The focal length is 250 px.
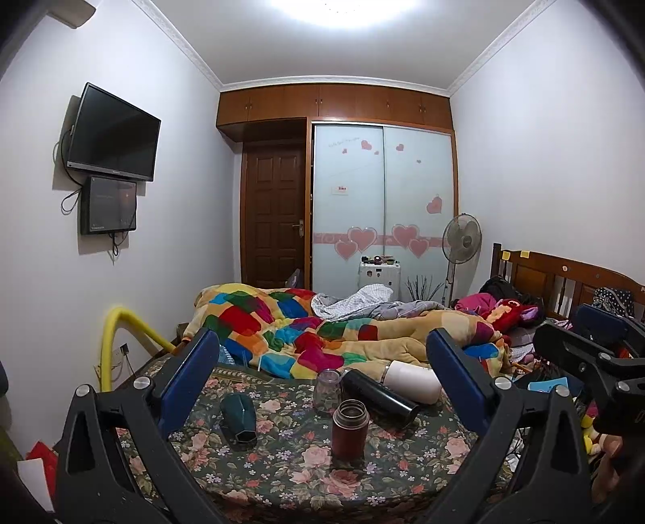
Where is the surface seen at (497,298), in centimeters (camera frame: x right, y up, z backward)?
(107.8, -24.1, -125.3)

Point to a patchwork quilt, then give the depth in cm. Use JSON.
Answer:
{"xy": [322, 327], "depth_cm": 108.8}

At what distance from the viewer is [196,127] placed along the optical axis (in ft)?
6.136

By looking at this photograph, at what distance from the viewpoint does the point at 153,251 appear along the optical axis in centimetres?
145.9

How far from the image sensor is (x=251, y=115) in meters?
2.237

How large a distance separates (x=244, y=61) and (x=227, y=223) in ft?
6.232

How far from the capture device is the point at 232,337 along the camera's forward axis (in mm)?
861

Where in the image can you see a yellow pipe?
(107, 347)

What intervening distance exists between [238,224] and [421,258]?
7.317ft

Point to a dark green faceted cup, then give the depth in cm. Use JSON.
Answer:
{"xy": [238, 415], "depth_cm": 38.9}

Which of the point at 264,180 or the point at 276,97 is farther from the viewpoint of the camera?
the point at 264,180

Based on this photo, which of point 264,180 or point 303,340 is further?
point 264,180

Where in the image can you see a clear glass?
(326, 387)

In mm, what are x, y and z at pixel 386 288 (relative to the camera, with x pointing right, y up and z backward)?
(367, -165, -1414)

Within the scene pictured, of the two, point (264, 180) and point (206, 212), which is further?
point (264, 180)

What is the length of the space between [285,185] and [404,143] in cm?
150.9

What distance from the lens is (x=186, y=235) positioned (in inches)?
76.06

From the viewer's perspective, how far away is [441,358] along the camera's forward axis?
95mm

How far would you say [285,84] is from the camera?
214.7 cm

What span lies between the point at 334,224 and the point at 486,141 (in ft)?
5.450

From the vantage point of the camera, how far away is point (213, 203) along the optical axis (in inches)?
95.66

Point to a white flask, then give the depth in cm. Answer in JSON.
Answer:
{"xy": [410, 381], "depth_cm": 47.9}

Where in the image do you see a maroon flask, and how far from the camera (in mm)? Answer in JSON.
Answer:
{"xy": [349, 429], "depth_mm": 320}
